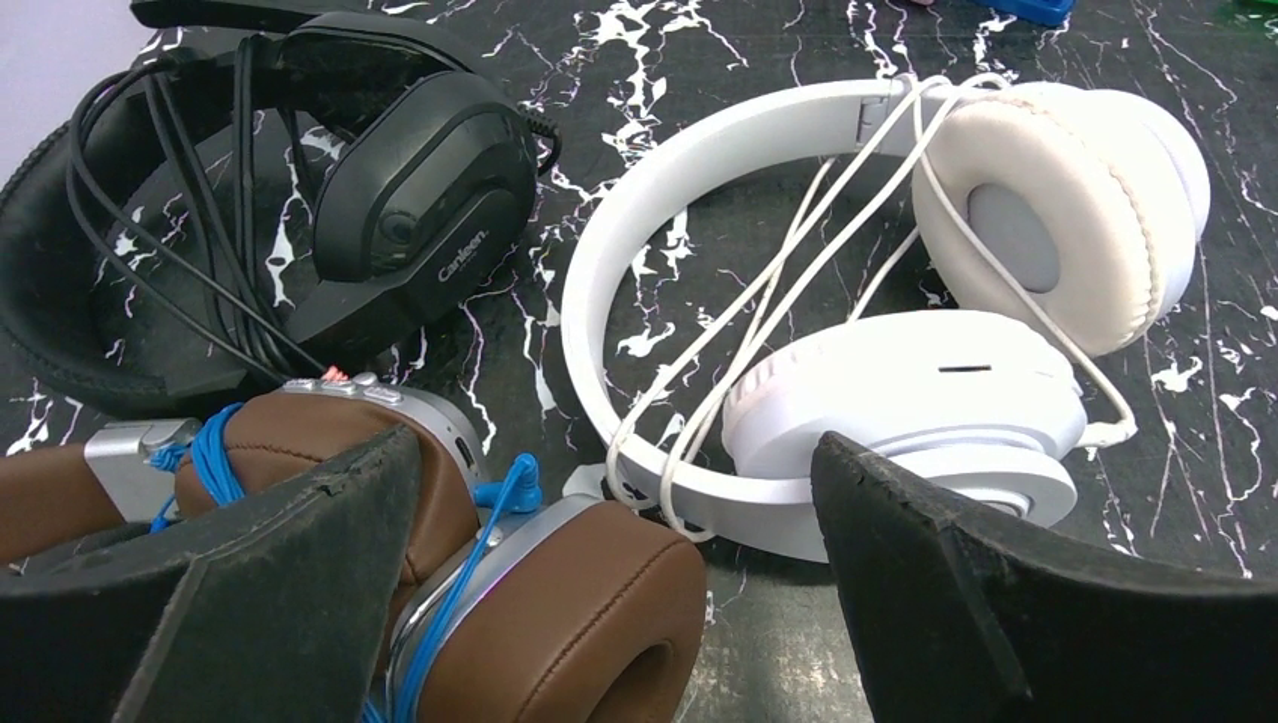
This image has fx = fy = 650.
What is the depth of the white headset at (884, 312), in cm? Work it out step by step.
True size ≈ 17.2 cm
Edge pixels: (566, 363), (1193, 263)
Apparent size = sqrt((1193 - 566)^2 + (363 - 263)^2) = 635 px
Depth = focal length * true size / apparent size = 650 * 17.2 / 635 = 17.6 cm
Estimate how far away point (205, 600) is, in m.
0.073
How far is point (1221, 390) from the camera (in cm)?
22.6
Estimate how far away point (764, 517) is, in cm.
16.7
